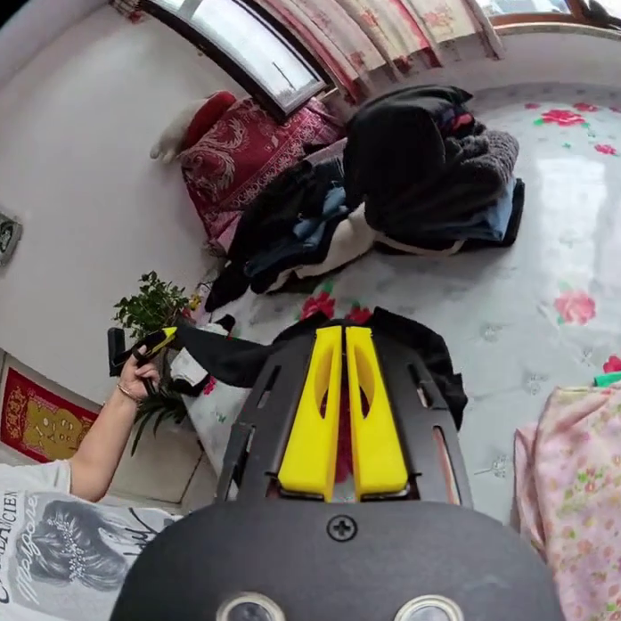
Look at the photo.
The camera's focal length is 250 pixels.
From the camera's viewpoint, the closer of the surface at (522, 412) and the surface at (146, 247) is the surface at (522, 412).
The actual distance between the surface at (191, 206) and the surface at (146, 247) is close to 42 centimeters.
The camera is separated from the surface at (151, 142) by 133 centimeters.
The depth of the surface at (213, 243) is 148 centimeters.
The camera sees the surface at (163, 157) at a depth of 135 centimeters.
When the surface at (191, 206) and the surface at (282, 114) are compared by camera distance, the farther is the surface at (191, 206).
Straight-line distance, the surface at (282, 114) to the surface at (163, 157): 81 centimeters.
